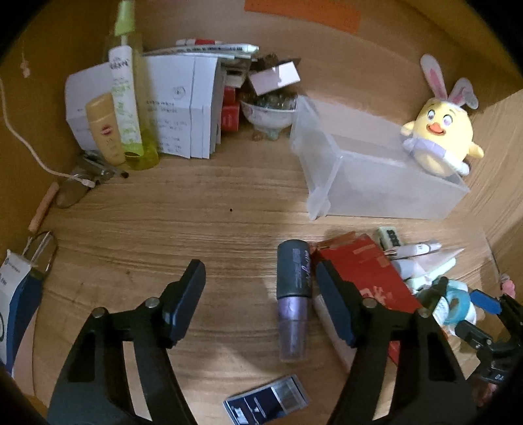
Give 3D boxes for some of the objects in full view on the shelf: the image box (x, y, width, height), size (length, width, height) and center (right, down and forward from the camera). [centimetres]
- purple tube bottle: [277, 240, 35, 122]; [8.5, 2.3, 2.7]; [2.1, 6.2, 12.9] cm

